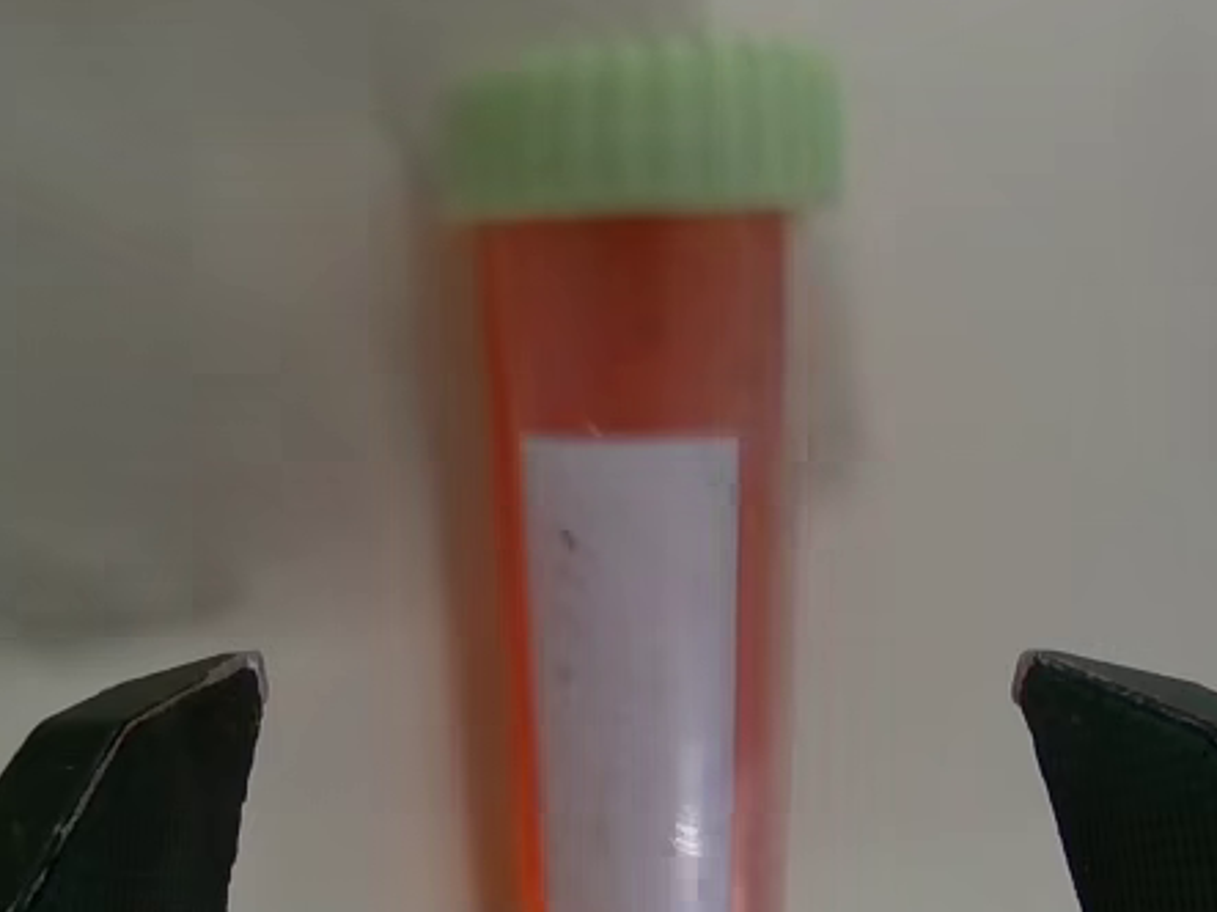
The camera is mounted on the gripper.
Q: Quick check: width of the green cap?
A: 14 millimetres.
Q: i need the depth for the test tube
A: 88 millimetres.
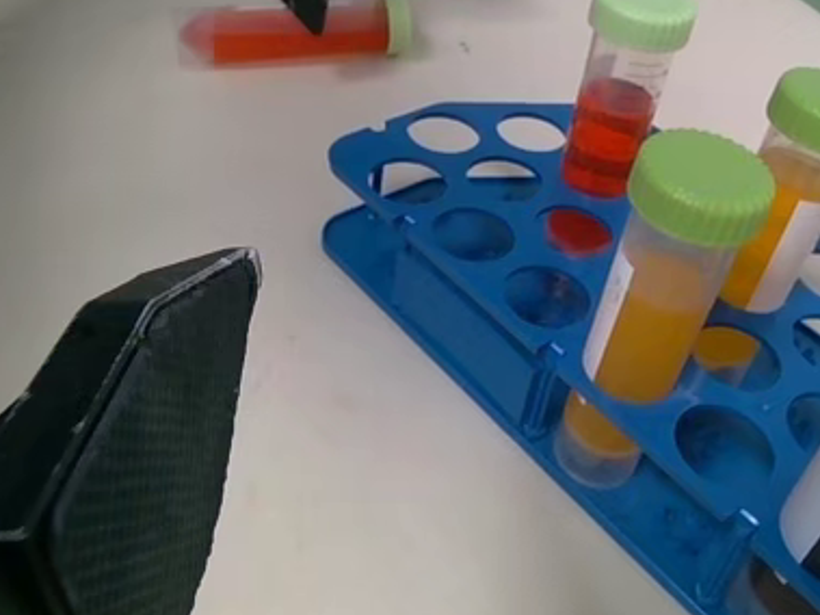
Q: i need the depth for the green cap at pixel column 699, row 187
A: 193 millimetres.
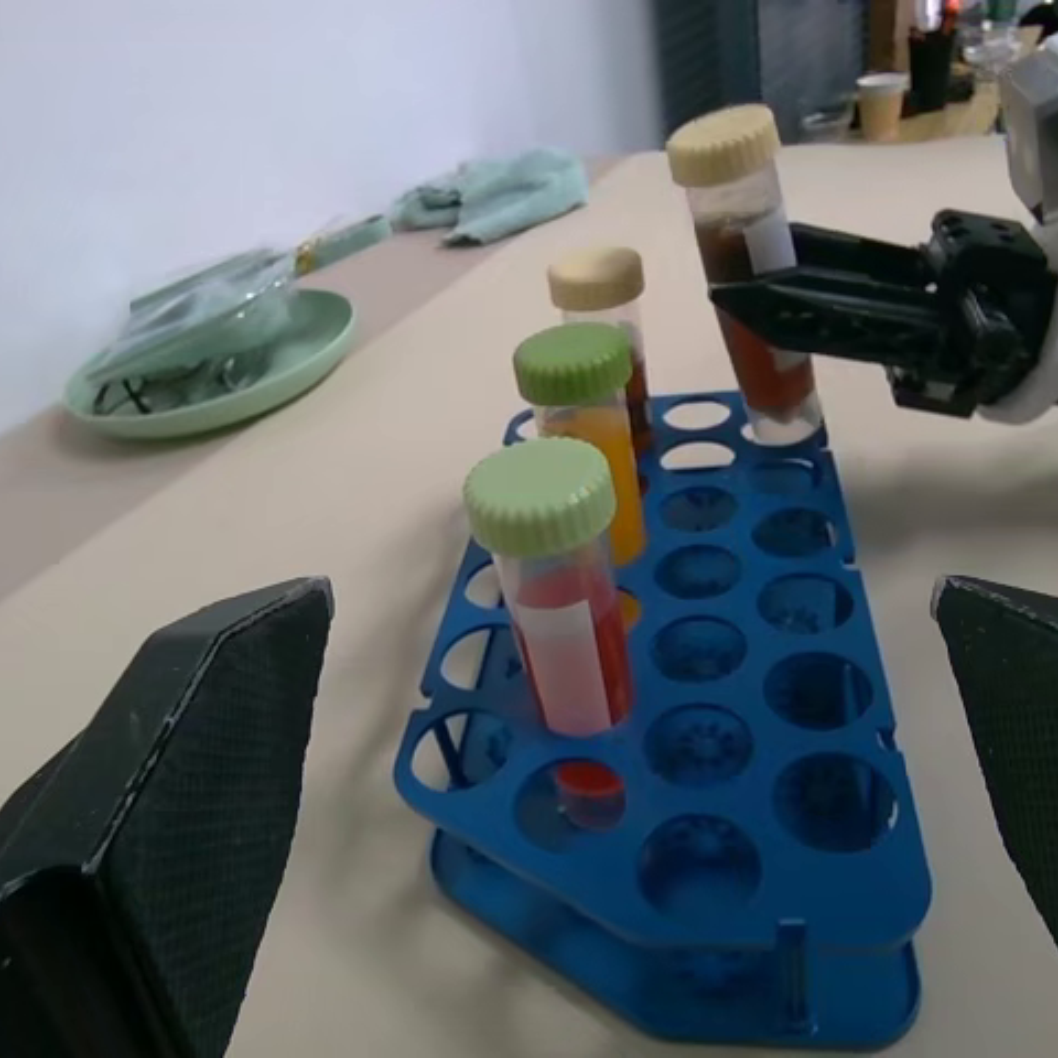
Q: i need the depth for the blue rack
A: 181 millimetres.
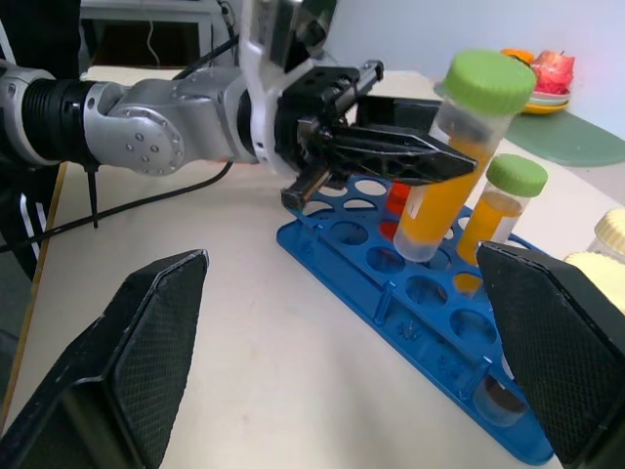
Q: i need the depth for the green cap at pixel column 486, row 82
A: 166 millimetres.
